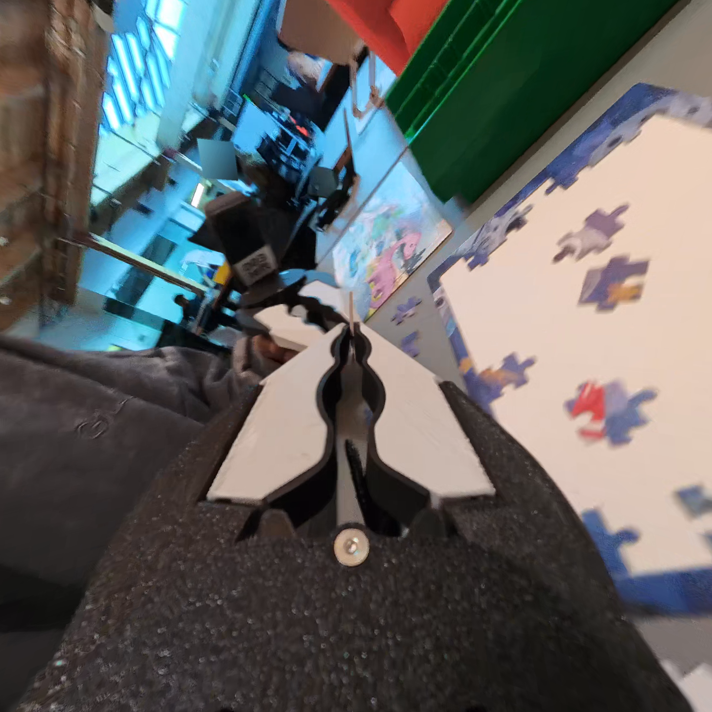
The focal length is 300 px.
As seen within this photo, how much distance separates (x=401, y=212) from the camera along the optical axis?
0.468m

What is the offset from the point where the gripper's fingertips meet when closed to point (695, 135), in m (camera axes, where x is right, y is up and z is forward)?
(0.211, 0.121, 0.033)

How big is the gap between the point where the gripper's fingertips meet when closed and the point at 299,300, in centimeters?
15.3

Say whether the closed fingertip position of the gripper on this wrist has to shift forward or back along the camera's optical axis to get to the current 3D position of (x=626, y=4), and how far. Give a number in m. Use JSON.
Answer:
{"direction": "forward", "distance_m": 0.073}

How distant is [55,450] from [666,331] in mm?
461

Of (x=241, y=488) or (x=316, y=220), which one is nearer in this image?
(x=241, y=488)

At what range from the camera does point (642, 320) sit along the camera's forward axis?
17.1cm

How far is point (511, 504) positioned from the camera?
6.2cm

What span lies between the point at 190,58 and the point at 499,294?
700.7 centimetres

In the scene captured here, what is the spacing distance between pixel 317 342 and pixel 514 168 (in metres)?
0.319

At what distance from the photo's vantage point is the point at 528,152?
297 millimetres

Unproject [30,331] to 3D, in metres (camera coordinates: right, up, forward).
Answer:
(-5.073, 0.378, 4.652)

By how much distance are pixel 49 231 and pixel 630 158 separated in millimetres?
6929

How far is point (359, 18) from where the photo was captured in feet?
1.404

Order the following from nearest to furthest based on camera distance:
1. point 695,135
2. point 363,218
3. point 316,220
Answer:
point 695,135 → point 363,218 → point 316,220

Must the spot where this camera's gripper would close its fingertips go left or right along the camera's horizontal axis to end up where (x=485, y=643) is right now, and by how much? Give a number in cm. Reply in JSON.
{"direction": "right", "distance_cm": 1.9}

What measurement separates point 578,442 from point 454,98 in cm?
28.8

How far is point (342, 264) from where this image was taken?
0.588m

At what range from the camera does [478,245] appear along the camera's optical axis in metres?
0.301

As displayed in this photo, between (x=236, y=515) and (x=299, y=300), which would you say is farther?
(x=299, y=300)

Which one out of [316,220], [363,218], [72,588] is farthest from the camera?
[316,220]

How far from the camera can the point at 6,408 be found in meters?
0.273

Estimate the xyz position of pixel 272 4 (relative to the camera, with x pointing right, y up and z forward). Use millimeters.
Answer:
(-1161, 4861, 4129)

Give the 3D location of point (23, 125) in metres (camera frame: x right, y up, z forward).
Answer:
(-4.090, 2.828, 3.671)

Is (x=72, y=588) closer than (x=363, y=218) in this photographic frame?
Yes

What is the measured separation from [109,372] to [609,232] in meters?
0.509

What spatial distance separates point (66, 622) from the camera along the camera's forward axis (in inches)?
8.96
